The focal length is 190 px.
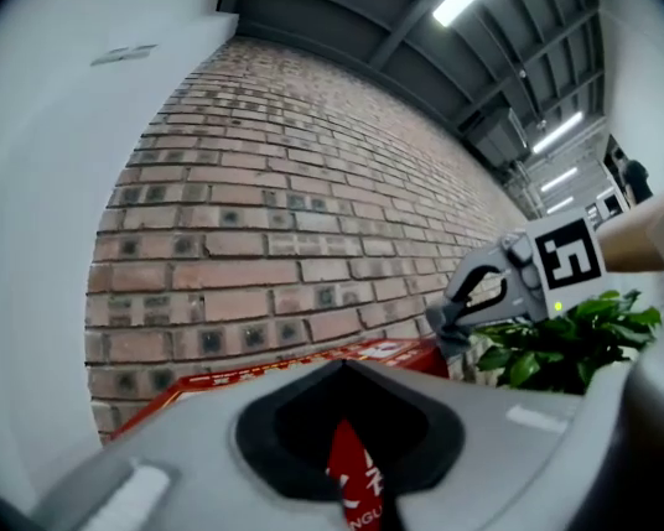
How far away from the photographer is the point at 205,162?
36.4 centimetres

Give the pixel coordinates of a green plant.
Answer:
[570, 338]

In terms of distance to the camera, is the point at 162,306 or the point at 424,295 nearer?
the point at 162,306

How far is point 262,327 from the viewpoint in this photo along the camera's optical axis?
1.024ft

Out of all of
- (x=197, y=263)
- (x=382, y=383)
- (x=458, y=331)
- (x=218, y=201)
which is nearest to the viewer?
(x=382, y=383)

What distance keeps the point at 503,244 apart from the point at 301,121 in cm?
70.5

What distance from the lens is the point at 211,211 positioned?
0.338m

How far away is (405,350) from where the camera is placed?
22.6 cm

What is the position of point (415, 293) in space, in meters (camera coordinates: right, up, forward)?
(0.244, -0.083, 0.516)

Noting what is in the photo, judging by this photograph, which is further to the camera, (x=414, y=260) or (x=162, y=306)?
(x=414, y=260)

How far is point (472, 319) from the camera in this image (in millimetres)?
192

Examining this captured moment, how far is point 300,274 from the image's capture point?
38.2 centimetres

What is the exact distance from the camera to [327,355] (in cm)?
29.4

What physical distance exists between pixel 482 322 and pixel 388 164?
28.68 inches

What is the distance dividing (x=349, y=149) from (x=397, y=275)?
49.0 centimetres

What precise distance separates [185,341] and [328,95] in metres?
1.133

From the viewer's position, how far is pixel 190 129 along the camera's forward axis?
0.372 metres

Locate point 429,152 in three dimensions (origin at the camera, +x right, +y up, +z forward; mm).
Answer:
(645, 756, 1058)
